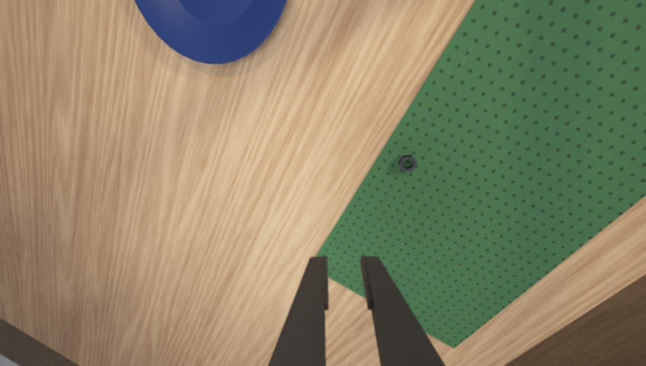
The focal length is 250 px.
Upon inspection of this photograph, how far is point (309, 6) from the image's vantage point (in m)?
0.292

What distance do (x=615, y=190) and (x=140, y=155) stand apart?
66.5 centimetres

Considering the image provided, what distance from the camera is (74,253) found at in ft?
1.863

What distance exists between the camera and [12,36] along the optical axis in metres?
0.398

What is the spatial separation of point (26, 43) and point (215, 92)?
0.334m

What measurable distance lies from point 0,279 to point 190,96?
0.860m

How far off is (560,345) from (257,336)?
5.313 ft

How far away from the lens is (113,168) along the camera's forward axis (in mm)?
449

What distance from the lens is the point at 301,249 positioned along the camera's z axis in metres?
0.421

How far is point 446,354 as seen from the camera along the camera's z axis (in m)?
0.433

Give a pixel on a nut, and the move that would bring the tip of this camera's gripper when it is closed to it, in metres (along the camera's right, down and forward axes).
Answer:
[410,166], offset (0.105, -0.056, 0.212)

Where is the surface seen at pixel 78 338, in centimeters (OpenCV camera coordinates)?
(-69.8, 44.4, 71.0)

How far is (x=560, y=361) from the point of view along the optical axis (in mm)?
1306

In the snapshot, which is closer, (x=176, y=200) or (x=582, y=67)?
(x=582, y=67)

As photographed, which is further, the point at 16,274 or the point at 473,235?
the point at 16,274

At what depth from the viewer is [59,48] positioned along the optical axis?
15.20 inches

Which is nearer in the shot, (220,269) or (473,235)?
(473,235)

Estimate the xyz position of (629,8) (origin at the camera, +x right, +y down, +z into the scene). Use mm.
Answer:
(286, -163, 233)
